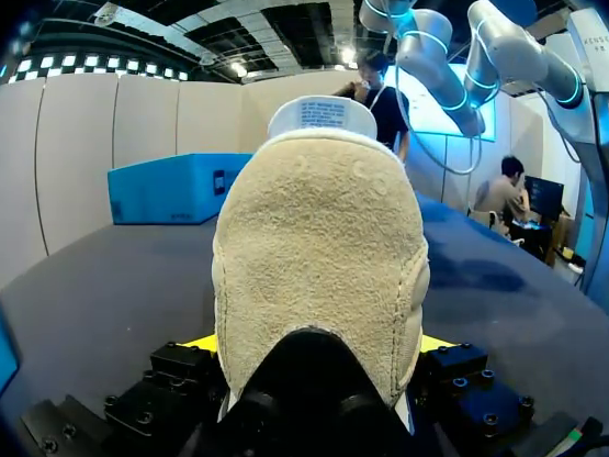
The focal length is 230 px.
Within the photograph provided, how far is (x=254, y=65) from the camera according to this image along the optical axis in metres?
4.646

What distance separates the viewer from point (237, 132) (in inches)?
101.73

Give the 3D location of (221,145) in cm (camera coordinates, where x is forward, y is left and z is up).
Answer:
(251.5, 99.5, 98.8)

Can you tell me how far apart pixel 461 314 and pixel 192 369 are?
20.3 centimetres

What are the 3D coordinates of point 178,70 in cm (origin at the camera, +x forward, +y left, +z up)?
(388.8, 299.2, 370.2)

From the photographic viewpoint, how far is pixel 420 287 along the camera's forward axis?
71mm

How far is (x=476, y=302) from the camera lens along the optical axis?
171 mm

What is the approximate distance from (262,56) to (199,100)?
3549 mm

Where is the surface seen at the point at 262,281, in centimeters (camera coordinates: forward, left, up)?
(6.9, 1.3, -1.6)

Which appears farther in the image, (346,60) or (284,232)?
(346,60)

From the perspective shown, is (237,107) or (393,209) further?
(237,107)

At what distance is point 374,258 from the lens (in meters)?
0.068

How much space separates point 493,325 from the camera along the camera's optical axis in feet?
0.445

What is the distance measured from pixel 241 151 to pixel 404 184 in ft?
9.304

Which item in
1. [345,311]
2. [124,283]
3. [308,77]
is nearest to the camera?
[345,311]

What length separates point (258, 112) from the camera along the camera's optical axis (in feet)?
8.136

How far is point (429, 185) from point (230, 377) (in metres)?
2.315

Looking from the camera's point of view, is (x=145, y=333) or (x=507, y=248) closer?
(x=145, y=333)

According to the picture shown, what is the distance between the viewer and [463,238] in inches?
13.86

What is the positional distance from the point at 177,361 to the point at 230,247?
0.163 ft

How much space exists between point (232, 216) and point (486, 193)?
2.000 meters

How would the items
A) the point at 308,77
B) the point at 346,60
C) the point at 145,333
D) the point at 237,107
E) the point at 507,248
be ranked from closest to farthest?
the point at 145,333, the point at 507,248, the point at 308,77, the point at 237,107, the point at 346,60

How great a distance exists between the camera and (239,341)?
68 mm
